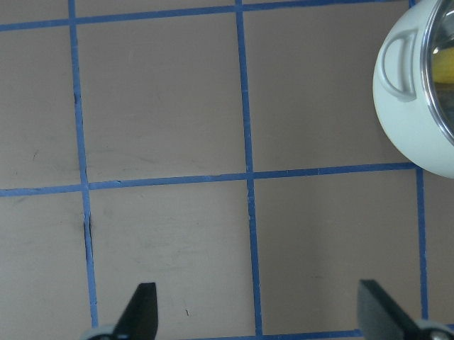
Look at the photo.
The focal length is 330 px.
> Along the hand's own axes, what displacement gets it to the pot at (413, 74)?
Right 178 millimetres, then up 138 millimetres, then forward 192 millimetres.
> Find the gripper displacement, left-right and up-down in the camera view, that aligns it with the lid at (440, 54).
Right 235 millimetres, then up 169 millimetres.
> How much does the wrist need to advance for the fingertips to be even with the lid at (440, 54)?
239 millimetres.
